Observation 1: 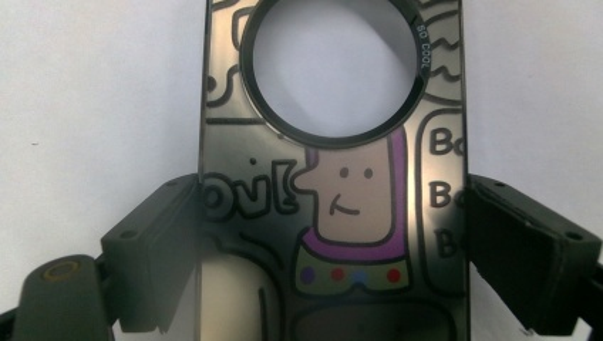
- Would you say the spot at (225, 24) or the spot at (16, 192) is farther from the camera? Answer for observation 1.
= spot at (16, 192)
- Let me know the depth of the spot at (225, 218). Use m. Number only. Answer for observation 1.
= 0.08
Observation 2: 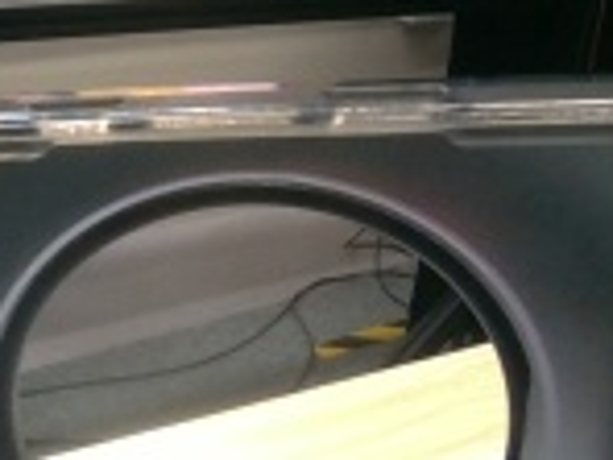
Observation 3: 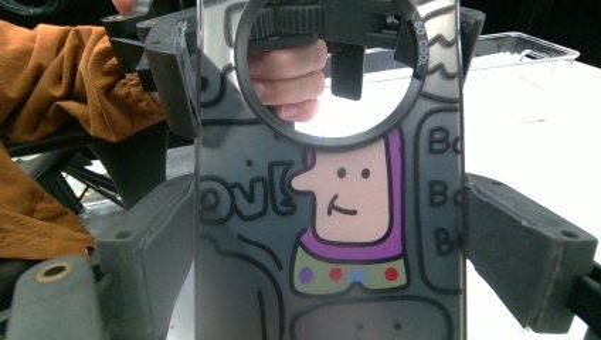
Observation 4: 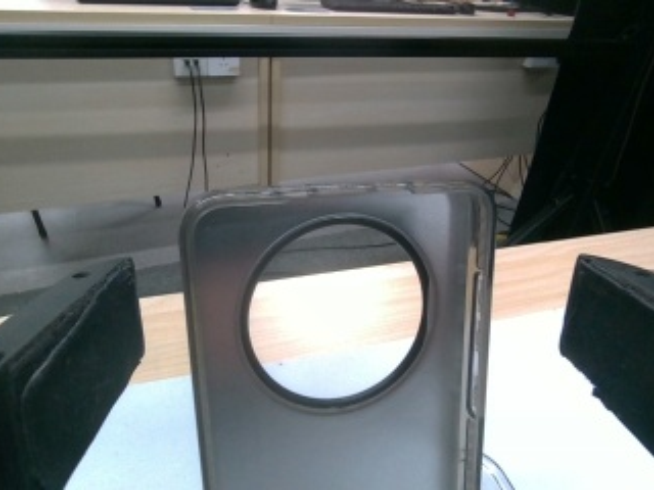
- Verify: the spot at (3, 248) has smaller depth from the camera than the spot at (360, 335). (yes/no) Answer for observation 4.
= No
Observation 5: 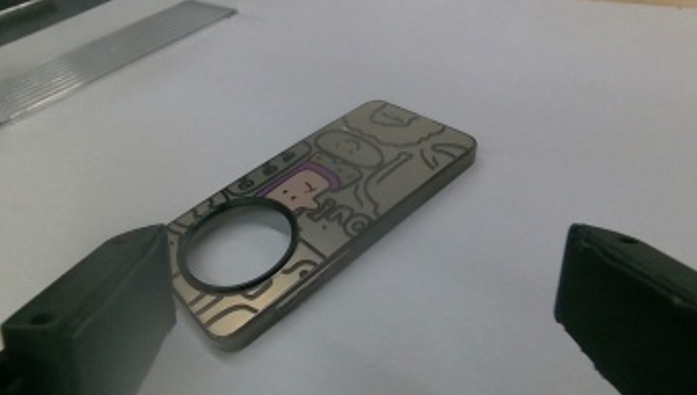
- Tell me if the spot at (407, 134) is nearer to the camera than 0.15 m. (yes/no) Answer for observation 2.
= Yes
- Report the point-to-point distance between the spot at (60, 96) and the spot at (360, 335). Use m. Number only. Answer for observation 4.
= 1.11
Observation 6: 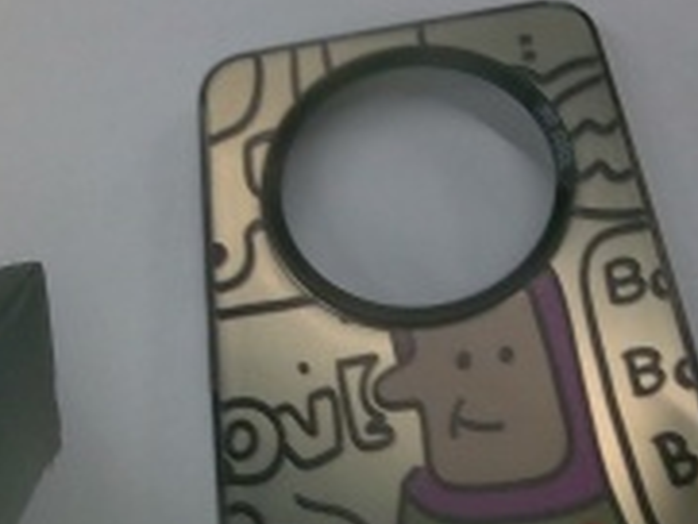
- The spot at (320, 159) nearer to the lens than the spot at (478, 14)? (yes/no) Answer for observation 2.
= Yes
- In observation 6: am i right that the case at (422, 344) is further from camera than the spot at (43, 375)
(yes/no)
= Yes
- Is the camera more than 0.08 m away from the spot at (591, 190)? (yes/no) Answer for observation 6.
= Yes
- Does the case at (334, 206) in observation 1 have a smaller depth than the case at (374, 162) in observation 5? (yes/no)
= Yes
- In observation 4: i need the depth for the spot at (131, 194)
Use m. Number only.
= 1.26
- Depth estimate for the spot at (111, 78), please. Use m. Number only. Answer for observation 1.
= 0.12
